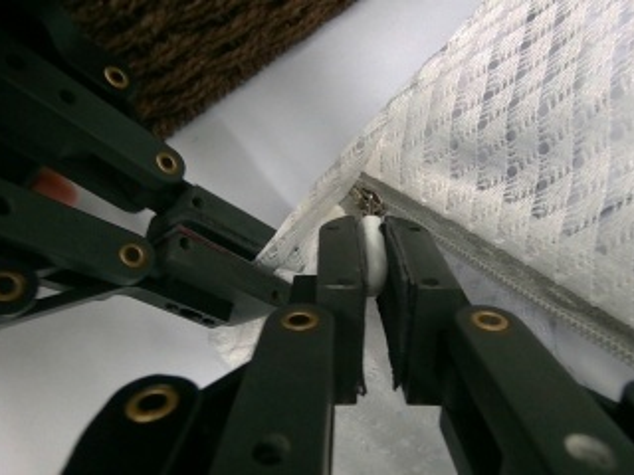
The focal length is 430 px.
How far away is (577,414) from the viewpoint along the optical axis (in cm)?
4.7

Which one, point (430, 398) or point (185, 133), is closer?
point (430, 398)

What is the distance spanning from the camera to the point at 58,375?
150 mm

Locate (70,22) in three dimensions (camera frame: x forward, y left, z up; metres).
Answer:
(0.093, 0.053, 0.046)

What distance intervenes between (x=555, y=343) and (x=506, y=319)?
0.07 metres

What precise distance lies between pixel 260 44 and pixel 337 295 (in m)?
0.13

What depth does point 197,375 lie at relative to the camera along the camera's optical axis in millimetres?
141

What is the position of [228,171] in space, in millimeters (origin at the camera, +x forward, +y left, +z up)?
(167, 34, 26)

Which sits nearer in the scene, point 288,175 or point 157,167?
point 157,167

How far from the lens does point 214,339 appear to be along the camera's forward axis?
0.14 meters

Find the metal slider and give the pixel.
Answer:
[367, 202]

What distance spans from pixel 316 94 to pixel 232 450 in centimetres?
15.1

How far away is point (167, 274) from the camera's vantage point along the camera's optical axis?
94mm

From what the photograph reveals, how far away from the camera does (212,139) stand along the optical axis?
17.4 centimetres

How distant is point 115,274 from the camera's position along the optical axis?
83mm

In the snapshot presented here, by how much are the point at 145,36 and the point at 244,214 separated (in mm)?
79

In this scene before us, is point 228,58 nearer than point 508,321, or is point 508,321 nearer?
point 508,321

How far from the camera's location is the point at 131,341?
14.9 cm

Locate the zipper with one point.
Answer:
(547, 301)
